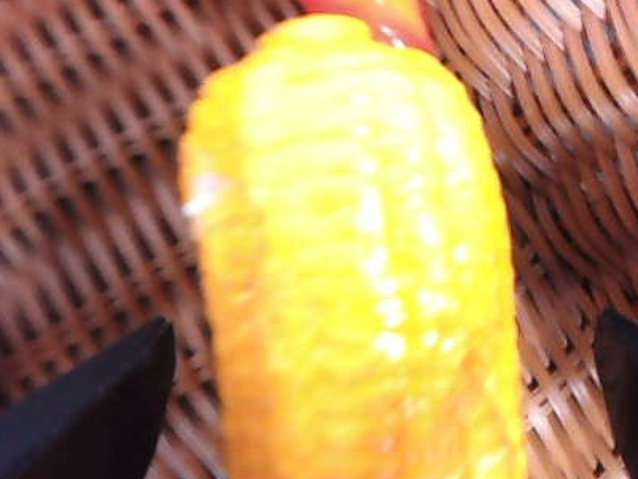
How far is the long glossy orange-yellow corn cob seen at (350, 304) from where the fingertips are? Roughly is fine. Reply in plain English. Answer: Straight-line range from the fingertips to the long glossy orange-yellow corn cob seen at (350, 304): 3 cm.
